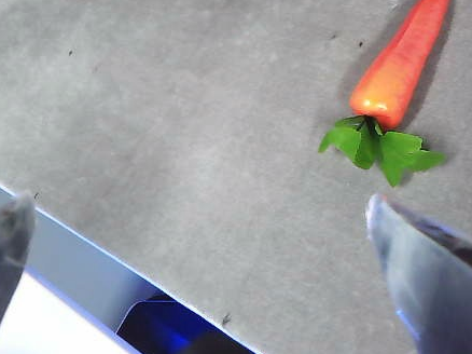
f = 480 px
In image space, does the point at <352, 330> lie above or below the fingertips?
Below.

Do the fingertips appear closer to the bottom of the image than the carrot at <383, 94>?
Yes.

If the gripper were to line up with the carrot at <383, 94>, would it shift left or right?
Right.

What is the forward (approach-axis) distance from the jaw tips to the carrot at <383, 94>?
21.9 cm.

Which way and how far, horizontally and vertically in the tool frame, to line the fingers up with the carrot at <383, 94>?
Right: 12.9 cm, down: 4.1 cm.

